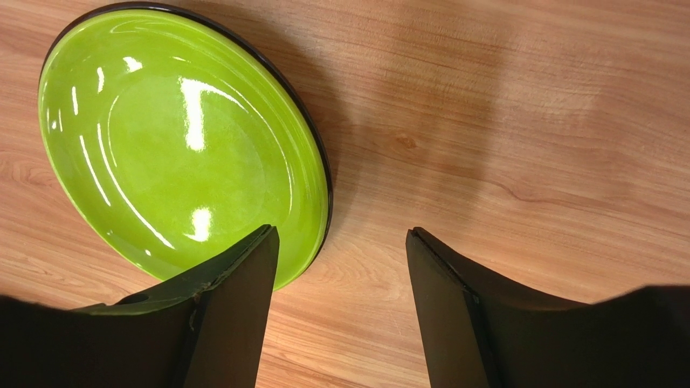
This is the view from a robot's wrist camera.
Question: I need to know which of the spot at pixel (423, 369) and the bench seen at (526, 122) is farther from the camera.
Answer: The spot at pixel (423, 369)

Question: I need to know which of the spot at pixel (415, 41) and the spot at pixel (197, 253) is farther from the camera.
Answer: The spot at pixel (197, 253)

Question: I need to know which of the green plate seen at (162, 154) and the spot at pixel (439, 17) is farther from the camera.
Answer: The green plate seen at (162, 154)

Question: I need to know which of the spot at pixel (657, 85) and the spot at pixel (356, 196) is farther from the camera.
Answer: The spot at pixel (356, 196)

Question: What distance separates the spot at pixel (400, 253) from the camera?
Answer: 192 mm

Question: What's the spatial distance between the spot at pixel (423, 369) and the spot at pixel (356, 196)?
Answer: 138 mm

